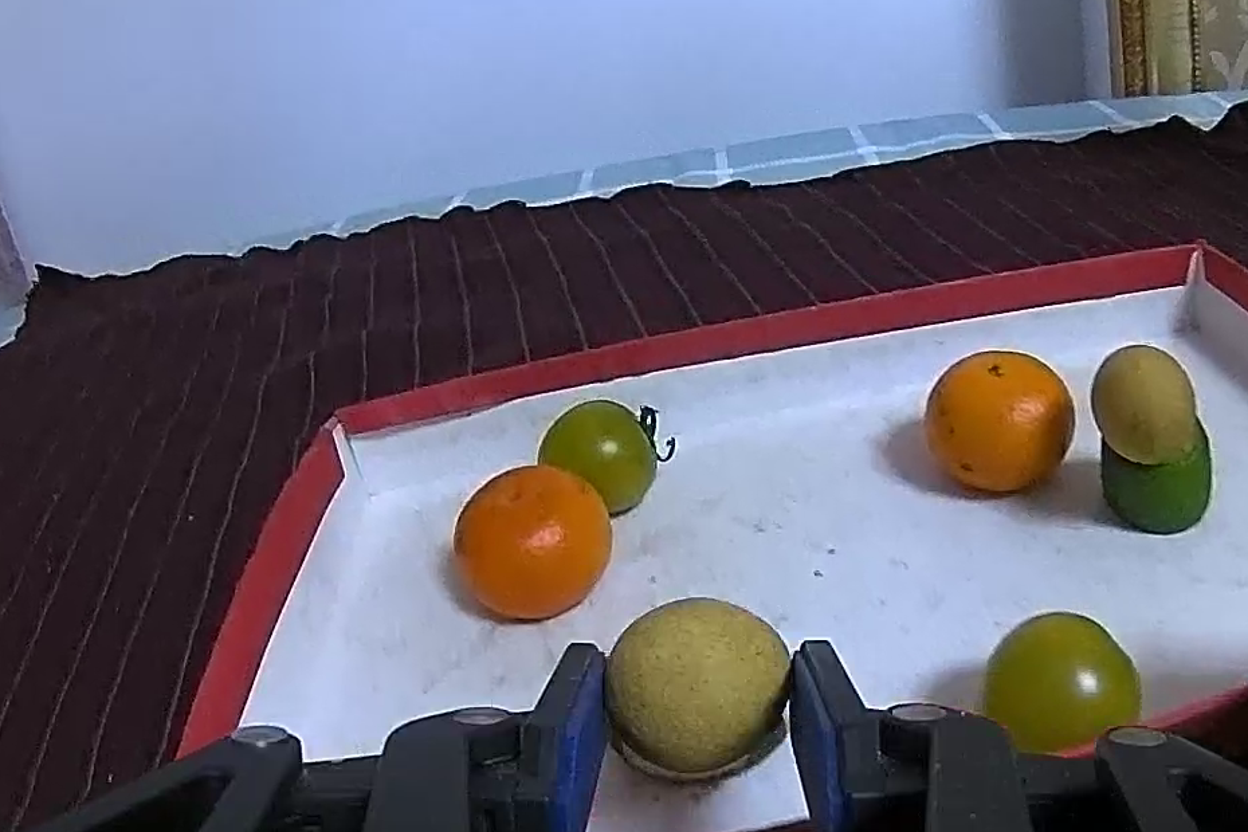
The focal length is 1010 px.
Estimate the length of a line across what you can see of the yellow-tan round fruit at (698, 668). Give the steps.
Physical span: about 2.8 cm
Edges: (686, 782), (706, 597)
Span in the image = sqrt((706 - 686)^2 + (782 - 597)^2) = 186 px
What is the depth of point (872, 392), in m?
0.336
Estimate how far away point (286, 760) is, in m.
0.090
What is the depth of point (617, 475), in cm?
29.3
